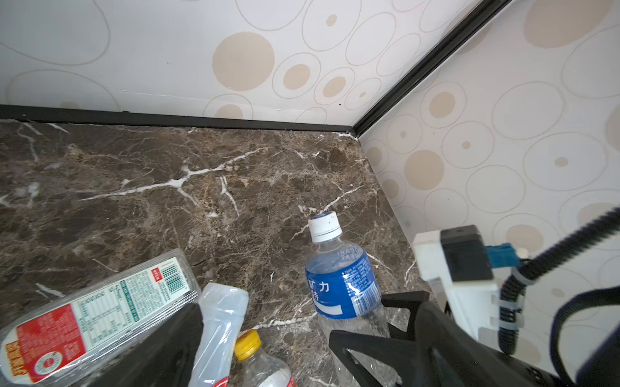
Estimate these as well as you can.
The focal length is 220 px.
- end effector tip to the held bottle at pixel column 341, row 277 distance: 10cm.
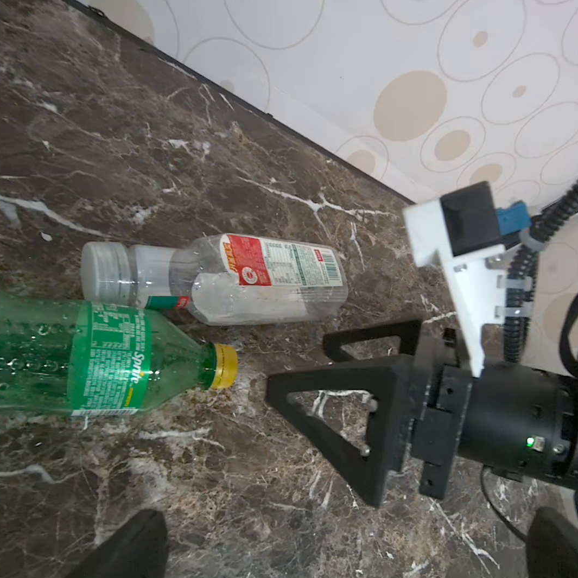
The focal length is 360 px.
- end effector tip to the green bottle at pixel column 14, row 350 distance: 18cm.
